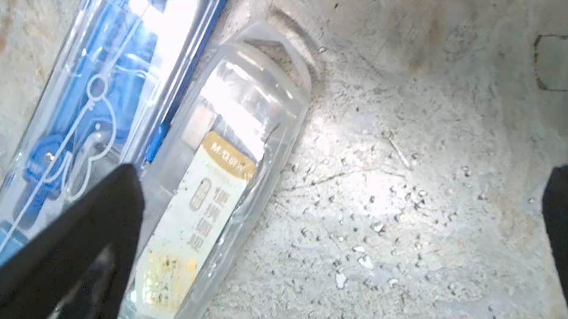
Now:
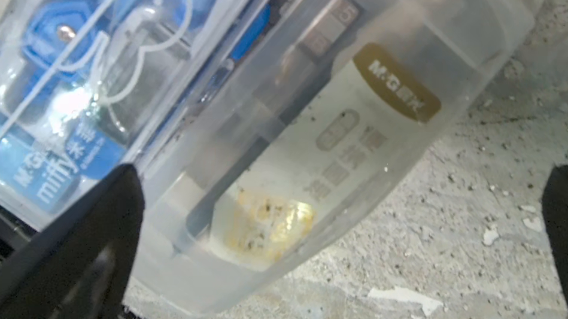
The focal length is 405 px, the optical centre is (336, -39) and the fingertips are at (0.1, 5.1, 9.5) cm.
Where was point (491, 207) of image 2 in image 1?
[335, 253]
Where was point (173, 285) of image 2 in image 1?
out of view
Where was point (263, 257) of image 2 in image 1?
[168, 307]
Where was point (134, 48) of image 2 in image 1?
[87, 160]
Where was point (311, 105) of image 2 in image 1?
[184, 179]
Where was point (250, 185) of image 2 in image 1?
[155, 246]
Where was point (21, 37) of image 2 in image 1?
[24, 163]
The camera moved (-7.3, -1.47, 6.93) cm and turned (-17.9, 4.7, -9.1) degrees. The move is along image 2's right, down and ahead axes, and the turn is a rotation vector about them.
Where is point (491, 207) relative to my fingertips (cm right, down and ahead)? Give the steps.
Same point in image 1: (335, 253)
Lens distortion: small
Without the rotation = (335, 253) rotated by (17.9, -4.7, 9.1) degrees = (274, 88)
Parallax in x = 274 - 491 = -217 px
Pixels from centre = 274 - 336 = -62 px
Depth = (focal length × move right - pixels from centre × move ahead) / parallax = (405 × (-7.3) - (-62) × 6.93) / (-217) = (-2956.5 - (-429.66)) / (-217) = -2526.84 / (-217) = 11.6 cm
Right of the camera ≈ 4.5 cm
Down from the camera ≈ 6.6 cm
Offset = (right, down, depth) - fingertips = (4.5, 6.6, 11.6) - (0.1, 5.1, 9.5) = (4.4, 1.5, 2.1) cm
Between the fingers? no
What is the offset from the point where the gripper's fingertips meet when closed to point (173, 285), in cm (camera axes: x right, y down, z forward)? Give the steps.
Same point in image 1: out of view, so can't triangulate
Depth ≈ 12.9 cm
Right of the camera ≈ -5.2 cm
Down from the camera ≈ 9.7 cm
Offset = (right, down, depth) - fingertips = (-5.2, 9.7, 12.9) - (0.1, 5.1, 9.5) = (-5.3, 4.6, 3.4) cm
Between the fingers? no
